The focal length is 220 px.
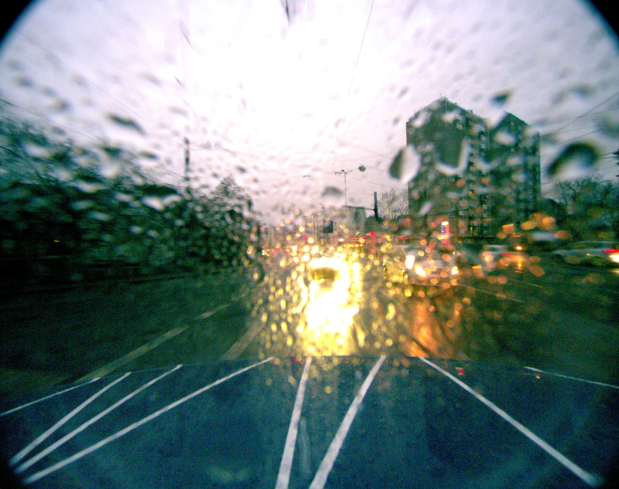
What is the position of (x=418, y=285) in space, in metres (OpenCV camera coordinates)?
(3.91, 1.42, 7.92)

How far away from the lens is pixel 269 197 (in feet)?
79.0

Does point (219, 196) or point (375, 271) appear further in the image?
point (375, 271)

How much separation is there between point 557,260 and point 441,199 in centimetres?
5173

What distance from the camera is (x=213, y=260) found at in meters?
18.2

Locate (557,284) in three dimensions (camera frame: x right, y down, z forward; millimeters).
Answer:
(10026, 1526, 8810)

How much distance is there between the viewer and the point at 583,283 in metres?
8.82

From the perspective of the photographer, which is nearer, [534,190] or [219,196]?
[219,196]

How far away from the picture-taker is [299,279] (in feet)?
39.0

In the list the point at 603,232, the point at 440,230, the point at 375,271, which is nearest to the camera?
the point at 375,271

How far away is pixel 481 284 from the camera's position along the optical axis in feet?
29.7

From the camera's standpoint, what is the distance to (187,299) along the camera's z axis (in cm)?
757

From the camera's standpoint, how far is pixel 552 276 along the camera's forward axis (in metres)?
11.0

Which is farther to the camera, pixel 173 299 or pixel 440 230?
pixel 440 230

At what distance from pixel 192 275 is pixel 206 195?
8898 millimetres

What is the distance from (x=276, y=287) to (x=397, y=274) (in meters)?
5.09

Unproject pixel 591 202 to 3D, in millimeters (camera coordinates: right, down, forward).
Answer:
(80822, -12891, 62615)

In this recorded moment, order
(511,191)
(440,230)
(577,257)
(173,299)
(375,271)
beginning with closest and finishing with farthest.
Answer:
1. (173,299)
2. (577,257)
3. (375,271)
4. (440,230)
5. (511,191)

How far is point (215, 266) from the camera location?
18.2m

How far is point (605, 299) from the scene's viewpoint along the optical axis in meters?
6.56

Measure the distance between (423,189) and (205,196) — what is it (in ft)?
218

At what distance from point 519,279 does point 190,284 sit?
51.8 feet

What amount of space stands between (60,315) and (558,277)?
776 inches
